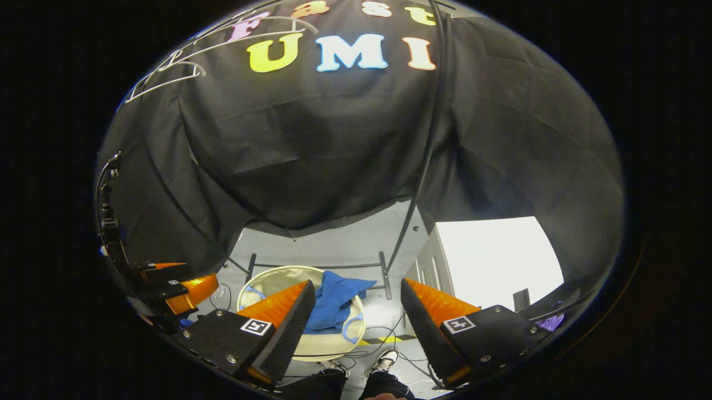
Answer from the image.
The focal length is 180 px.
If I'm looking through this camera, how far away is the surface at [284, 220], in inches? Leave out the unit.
51.9

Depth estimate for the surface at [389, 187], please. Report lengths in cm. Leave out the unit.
127.9

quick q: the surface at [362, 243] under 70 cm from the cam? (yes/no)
no

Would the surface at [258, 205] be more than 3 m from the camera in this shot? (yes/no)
no

